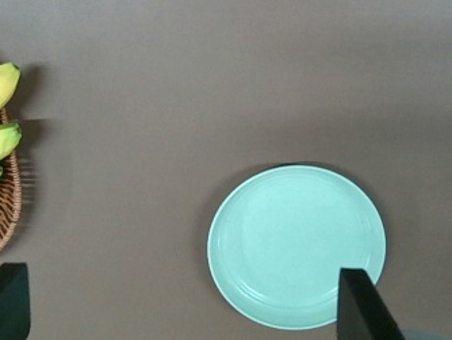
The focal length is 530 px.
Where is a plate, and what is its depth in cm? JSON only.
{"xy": [299, 222], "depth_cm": 59.9}
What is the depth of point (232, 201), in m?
0.583
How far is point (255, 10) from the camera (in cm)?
56.1
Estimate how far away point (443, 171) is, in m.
0.592
